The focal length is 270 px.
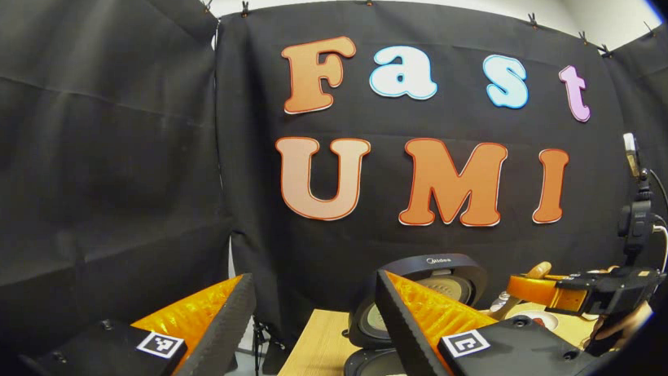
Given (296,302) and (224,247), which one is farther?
(296,302)

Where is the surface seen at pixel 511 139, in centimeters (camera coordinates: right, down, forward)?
(62.6, -17.4, 74.0)

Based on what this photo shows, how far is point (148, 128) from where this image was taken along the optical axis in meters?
0.557

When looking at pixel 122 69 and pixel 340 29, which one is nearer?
pixel 122 69

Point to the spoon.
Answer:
(534,271)

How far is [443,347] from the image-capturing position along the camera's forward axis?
0.074 m

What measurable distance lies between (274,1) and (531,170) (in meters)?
1.313

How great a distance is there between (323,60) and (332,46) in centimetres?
7.7

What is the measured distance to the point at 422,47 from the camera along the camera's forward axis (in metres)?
0.774

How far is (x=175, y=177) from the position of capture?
67.6 cm

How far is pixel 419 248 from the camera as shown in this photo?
81.9 cm

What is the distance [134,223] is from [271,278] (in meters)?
0.644

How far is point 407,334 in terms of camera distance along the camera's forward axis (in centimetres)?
9.7

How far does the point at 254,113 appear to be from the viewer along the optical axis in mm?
922

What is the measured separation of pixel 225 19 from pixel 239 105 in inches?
21.32

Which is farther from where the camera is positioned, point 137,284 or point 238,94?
point 238,94

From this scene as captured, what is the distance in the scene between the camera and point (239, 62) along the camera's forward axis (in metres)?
0.892

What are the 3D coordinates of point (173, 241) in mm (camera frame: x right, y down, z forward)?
(-448, 184, 625)
